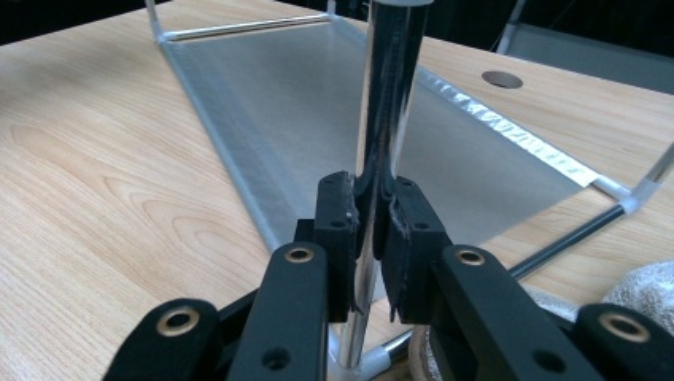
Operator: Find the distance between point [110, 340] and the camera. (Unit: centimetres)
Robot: 17.4 centimetres from the camera.
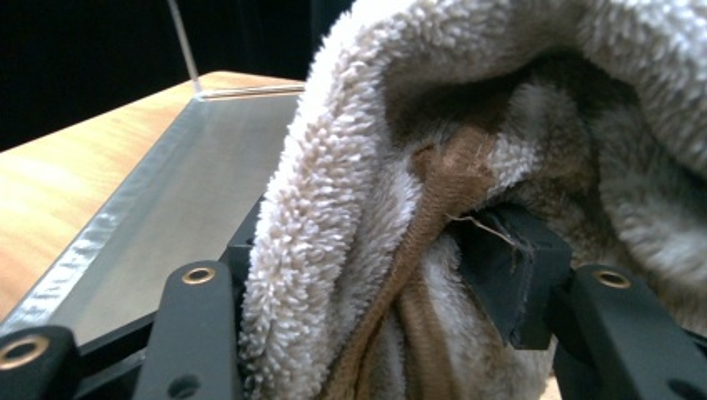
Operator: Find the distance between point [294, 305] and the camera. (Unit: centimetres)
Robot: 6.7 centimetres from the camera.
